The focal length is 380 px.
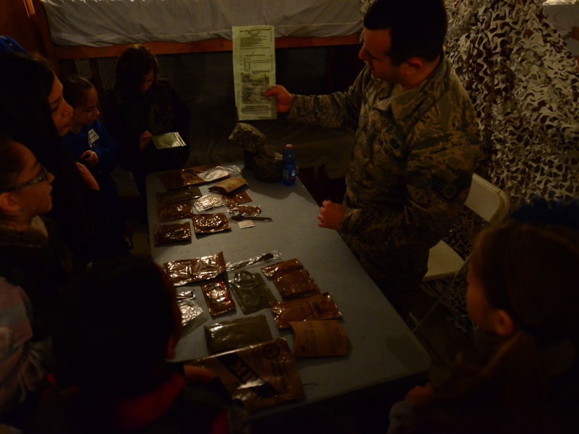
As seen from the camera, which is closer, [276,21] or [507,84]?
[507,84]

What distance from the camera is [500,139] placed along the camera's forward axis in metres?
2.15

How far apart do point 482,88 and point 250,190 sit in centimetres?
149

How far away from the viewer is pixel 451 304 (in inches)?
105

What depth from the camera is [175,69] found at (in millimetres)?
3834

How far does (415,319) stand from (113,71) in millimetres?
3476

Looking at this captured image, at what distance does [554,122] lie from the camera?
5.81 feet

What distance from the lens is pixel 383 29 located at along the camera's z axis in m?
1.32

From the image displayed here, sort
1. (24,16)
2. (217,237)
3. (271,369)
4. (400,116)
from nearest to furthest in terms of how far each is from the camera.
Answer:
(271,369) → (400,116) → (217,237) → (24,16)

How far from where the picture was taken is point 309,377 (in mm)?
1170

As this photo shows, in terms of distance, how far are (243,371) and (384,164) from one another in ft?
3.16

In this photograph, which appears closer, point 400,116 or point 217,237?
point 400,116

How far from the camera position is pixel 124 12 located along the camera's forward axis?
9.02ft

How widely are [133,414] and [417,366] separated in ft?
2.79

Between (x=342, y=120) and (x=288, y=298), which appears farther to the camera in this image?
(x=342, y=120)

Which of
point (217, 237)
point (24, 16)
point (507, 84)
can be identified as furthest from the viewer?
point (24, 16)

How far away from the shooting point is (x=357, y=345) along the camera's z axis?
50.0 inches

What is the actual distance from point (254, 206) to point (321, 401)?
1081 mm

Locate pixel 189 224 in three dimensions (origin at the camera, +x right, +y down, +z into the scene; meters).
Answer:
(-0.49, 0.04, 1.83)

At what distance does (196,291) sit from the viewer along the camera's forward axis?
4.80 ft

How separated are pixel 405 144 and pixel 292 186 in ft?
2.80

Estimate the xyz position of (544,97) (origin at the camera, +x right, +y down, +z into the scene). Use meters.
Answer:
(1.24, -0.58, 1.86)

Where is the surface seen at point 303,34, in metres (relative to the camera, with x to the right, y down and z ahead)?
(0.12, -1.53, 3.15)
